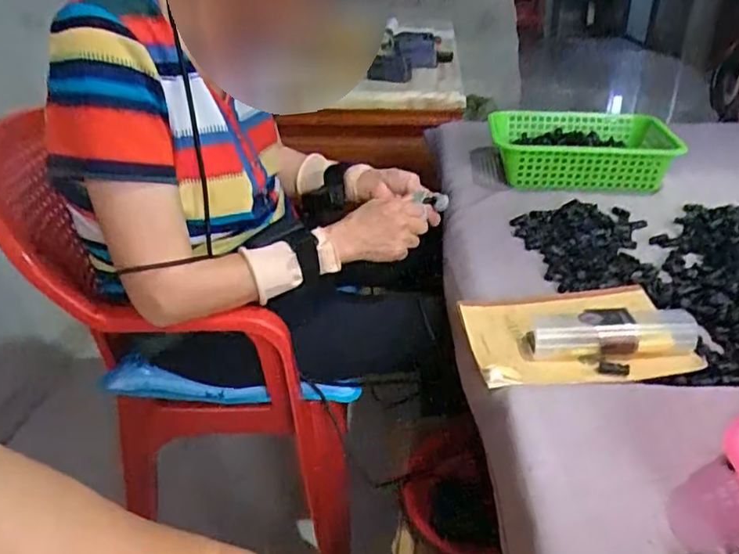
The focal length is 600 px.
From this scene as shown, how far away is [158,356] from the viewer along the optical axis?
2.833 feet

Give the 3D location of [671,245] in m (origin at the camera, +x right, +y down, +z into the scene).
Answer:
(0.404, -0.042, 0.783)

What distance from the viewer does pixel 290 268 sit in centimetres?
71.7

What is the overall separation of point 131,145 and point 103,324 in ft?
0.678

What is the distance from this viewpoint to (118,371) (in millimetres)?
850

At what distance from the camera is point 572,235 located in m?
0.782

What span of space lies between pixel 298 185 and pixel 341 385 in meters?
0.320

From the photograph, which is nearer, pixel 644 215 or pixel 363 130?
pixel 644 215

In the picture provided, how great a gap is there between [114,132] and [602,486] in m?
0.628

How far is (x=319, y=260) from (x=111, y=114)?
0.275m

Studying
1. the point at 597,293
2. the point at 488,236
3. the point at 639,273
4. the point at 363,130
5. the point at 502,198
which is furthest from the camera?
the point at 363,130

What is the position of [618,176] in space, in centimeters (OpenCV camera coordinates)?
(39.5, -15.9, 93.2)

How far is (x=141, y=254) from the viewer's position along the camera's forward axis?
743 millimetres

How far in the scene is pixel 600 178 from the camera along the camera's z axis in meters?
0.940

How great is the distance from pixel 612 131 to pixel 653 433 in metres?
0.706

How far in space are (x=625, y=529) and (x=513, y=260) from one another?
0.422m

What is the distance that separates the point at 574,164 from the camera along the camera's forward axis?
922mm

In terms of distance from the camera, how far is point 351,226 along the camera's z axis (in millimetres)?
757

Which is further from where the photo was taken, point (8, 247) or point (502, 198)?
point (502, 198)

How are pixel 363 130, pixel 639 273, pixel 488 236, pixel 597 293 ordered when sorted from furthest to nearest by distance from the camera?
1. pixel 363 130
2. pixel 488 236
3. pixel 639 273
4. pixel 597 293

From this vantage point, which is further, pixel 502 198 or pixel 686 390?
pixel 502 198

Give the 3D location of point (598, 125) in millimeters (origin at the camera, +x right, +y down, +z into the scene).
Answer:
(409, -271, 1055)

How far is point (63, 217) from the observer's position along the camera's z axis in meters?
0.817
